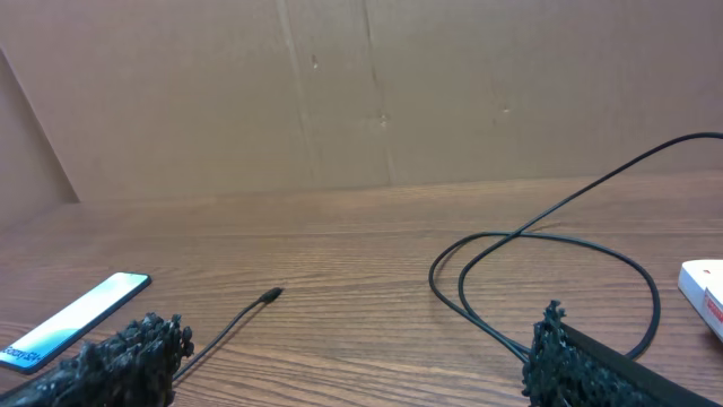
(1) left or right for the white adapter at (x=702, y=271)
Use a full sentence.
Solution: Compared with the jaws, the white adapter at (x=702, y=271) is off to the right.
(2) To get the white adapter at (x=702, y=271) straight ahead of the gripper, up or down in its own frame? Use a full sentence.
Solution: To aim directly at the white adapter at (x=702, y=271), the end effector must shift, in its own frame, down.
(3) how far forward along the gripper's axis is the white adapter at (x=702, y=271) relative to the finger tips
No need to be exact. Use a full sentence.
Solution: Only counting the approach direction, the white adapter at (x=702, y=271) is forward of the fingertip plane by 7in.
